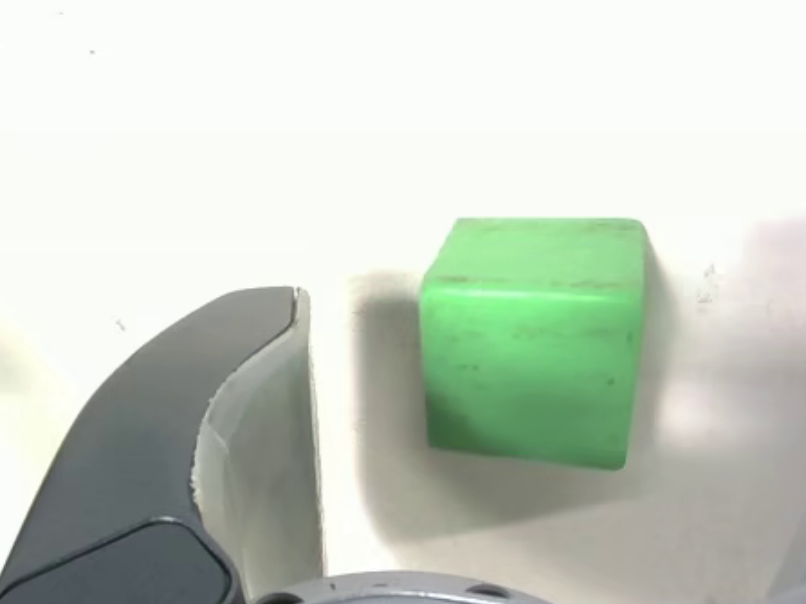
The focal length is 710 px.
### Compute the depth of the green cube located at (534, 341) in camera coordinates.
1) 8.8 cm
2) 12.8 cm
2

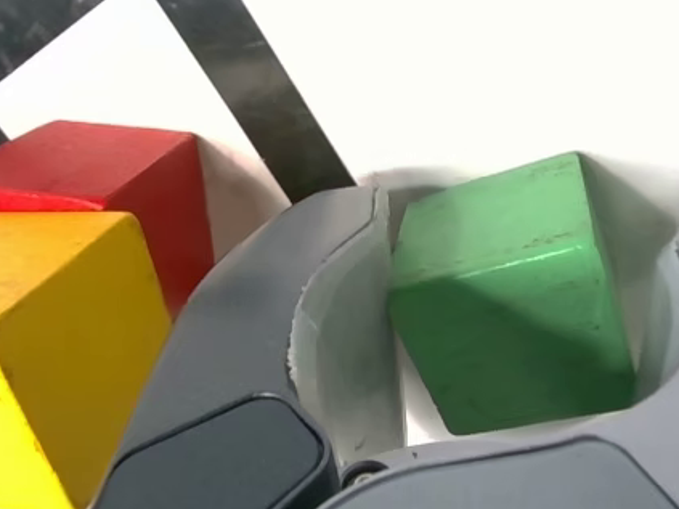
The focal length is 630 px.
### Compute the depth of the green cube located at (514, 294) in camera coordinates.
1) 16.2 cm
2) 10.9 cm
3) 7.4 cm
2

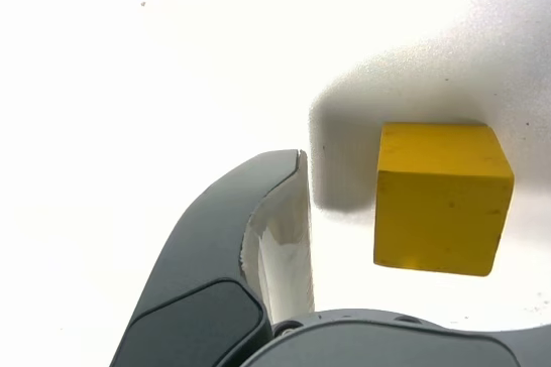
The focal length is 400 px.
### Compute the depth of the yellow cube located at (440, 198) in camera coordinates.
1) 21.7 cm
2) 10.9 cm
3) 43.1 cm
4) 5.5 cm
2

